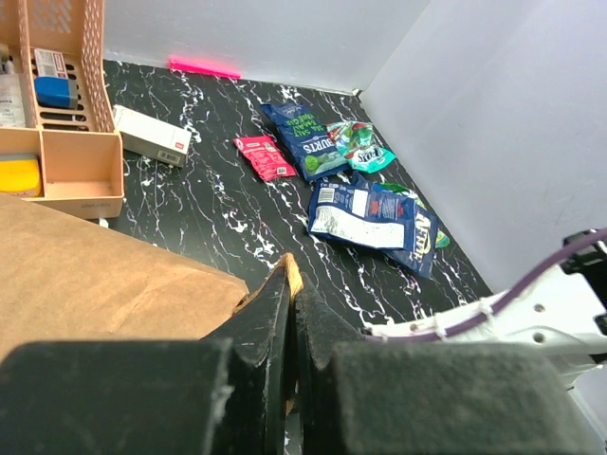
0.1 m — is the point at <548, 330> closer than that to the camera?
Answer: no
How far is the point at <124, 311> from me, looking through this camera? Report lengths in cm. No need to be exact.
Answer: 21
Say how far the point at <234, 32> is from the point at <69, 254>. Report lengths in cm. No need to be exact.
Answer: 66
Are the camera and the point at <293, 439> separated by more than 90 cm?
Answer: no
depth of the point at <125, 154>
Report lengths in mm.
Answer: 552
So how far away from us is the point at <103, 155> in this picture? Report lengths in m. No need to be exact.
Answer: 0.47
